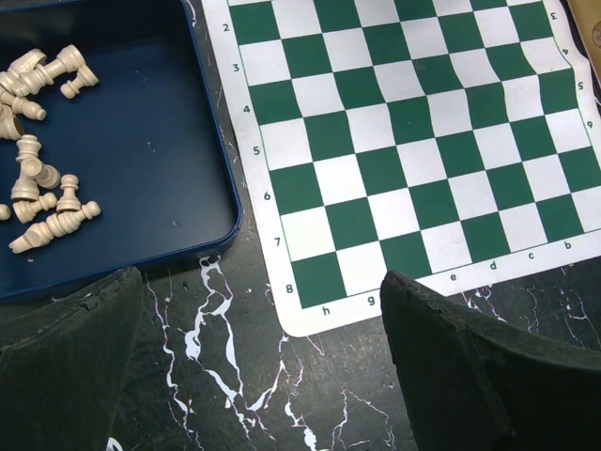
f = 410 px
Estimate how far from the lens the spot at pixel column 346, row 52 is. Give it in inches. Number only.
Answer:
13.9
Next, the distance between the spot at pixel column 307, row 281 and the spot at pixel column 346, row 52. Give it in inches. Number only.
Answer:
7.8
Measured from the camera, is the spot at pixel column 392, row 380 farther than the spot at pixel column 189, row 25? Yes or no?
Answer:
yes
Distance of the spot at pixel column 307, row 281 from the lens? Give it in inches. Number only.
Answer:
12.4
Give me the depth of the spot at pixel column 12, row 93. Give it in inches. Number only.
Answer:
11.1
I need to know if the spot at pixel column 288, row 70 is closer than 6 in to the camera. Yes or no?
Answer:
no
